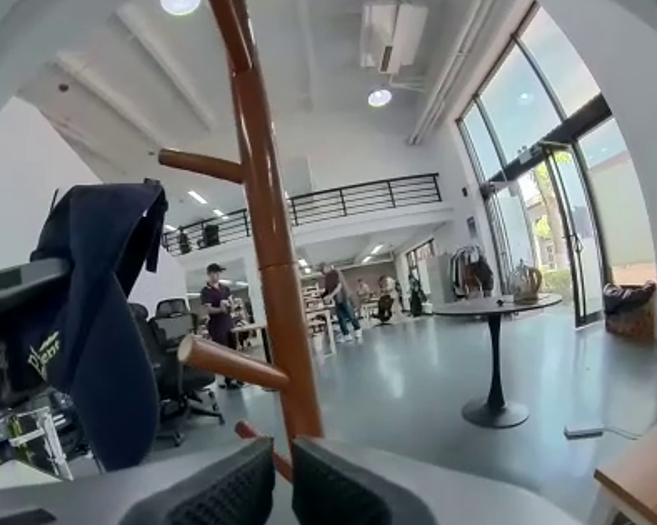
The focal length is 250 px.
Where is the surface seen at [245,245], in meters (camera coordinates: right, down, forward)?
(-2.213, -0.498, 6.632)

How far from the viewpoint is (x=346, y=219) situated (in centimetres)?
658.3

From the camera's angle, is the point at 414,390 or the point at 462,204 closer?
the point at 414,390

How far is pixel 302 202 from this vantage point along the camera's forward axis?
693.5cm

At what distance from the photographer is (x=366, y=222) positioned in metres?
6.540

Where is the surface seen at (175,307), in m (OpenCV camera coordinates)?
(-1.609, 0.438, 2.321)

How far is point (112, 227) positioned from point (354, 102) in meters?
7.838

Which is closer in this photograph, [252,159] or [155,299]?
[252,159]

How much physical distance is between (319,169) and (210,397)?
627.5 cm

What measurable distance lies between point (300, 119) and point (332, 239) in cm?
365.4

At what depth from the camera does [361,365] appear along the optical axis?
323.9 centimetres

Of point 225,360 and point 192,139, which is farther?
point 192,139

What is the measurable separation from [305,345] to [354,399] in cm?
229.9

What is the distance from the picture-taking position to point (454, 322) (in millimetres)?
5262

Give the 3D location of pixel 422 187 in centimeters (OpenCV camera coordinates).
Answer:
(248.3, -199.5, 667.3)

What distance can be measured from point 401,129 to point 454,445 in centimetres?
751.3

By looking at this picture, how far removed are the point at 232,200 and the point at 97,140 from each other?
443.7cm

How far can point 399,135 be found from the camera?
6.884 m

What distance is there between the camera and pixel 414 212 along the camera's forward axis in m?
6.450

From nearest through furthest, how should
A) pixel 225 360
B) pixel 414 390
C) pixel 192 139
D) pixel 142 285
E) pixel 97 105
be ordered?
pixel 225 360 < pixel 414 390 < pixel 142 285 < pixel 97 105 < pixel 192 139

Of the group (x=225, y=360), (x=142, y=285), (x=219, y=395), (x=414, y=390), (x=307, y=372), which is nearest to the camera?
(x=225, y=360)

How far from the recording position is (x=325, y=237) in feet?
21.763

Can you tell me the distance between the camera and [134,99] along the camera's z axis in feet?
15.814
